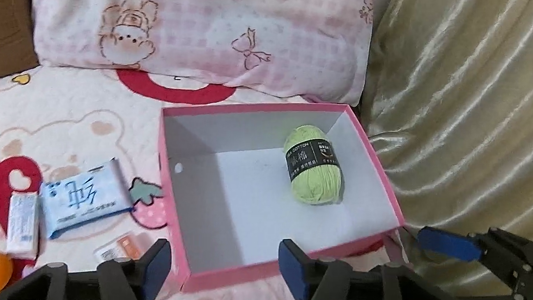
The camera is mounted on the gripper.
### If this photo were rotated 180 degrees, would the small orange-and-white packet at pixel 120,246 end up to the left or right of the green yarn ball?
Right

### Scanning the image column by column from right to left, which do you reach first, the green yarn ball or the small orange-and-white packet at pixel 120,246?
The green yarn ball

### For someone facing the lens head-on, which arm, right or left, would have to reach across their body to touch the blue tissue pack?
Left

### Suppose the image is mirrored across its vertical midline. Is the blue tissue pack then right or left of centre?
Right

